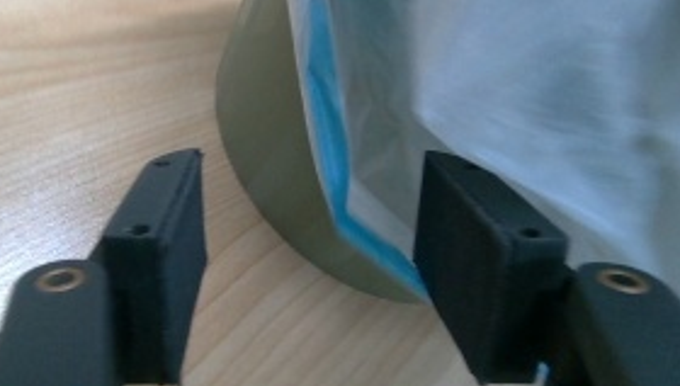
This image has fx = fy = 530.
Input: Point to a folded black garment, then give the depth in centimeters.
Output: I can't see the folded black garment here.
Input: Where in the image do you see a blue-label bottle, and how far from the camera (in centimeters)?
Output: I don't see a blue-label bottle.
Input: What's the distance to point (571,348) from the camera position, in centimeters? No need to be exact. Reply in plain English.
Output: I'd say 8 cm.
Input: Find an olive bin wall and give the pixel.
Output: (263,149)
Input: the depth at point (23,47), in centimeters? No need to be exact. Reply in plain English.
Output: Estimated at 18 cm.
